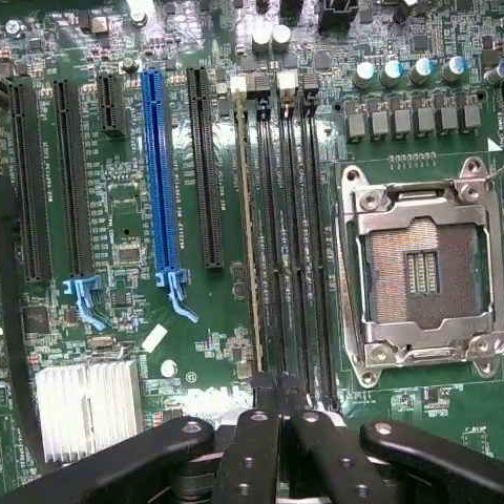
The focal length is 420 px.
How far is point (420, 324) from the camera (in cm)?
19.0
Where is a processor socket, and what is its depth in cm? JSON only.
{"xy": [420, 261], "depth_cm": 19.1}
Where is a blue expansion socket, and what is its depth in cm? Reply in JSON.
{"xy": [170, 277], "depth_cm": 18.2}
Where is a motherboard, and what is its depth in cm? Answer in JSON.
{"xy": [245, 186], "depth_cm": 19.0}
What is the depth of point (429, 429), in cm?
19.4
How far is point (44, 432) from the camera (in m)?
0.186
